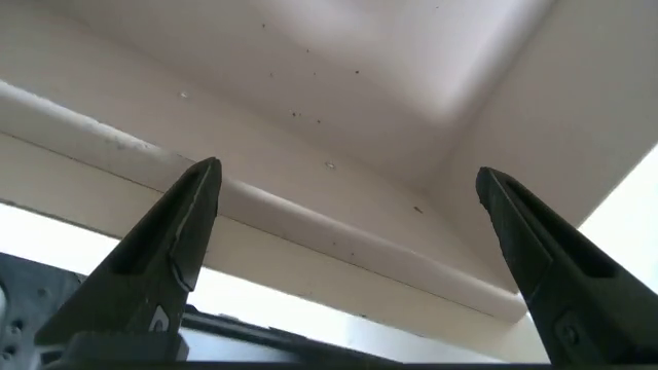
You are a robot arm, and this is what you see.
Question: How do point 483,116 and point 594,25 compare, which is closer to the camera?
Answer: Point 594,25

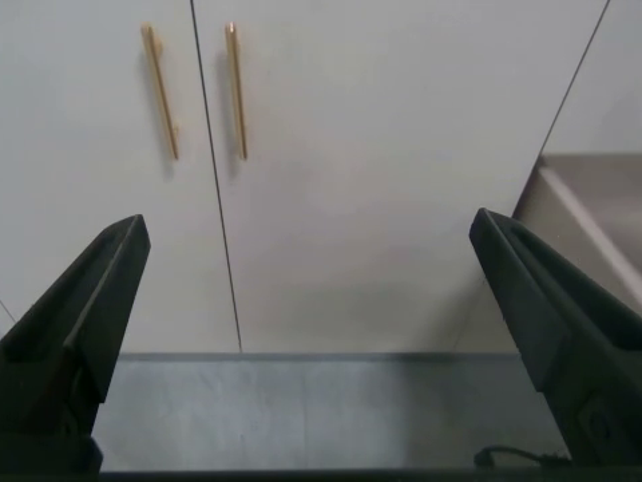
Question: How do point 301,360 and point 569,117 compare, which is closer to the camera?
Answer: Point 569,117

